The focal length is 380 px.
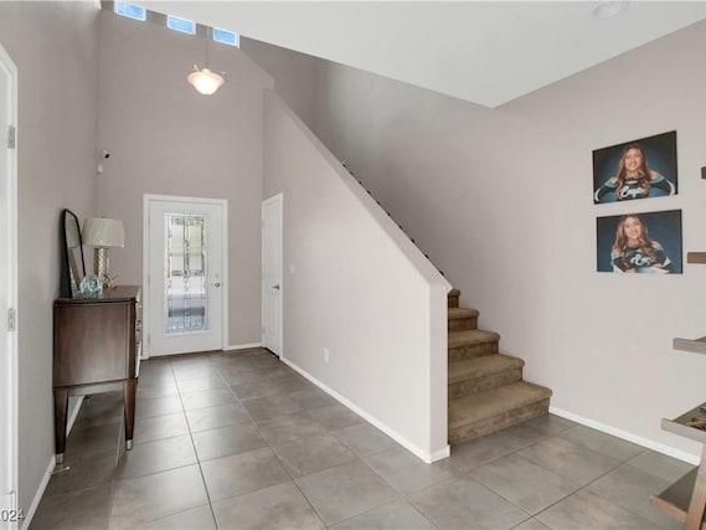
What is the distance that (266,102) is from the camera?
558cm

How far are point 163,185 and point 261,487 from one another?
420 cm

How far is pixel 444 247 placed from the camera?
4.19 m

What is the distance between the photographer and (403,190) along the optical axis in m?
4.81

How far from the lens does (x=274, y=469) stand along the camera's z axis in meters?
2.38

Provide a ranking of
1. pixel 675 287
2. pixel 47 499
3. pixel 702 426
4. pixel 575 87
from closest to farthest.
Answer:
pixel 702 426 < pixel 47 499 < pixel 675 287 < pixel 575 87

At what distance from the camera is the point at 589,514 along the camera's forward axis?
1.98m

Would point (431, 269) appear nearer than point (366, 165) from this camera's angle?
Yes

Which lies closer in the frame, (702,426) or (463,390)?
(702,426)

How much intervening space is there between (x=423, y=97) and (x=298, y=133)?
152 cm

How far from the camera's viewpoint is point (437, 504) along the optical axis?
2.06 meters

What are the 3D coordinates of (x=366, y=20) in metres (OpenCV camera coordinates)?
(0.08, -1.37, 2.13)

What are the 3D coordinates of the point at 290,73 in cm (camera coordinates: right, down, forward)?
(-105, -323, 644)

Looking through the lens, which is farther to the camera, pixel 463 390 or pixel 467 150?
pixel 467 150

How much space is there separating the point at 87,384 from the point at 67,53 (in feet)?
7.88

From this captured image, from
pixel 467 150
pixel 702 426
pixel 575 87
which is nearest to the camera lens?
pixel 702 426

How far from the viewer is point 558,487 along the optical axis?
221cm

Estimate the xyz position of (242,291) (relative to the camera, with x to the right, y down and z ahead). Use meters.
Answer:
(-1.61, 0.38, 5.52)

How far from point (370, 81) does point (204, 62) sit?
2.34 meters

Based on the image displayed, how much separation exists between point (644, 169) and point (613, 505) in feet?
6.89

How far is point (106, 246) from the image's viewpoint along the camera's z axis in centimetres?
310

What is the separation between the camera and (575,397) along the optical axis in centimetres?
306

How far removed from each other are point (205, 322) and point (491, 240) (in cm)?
392
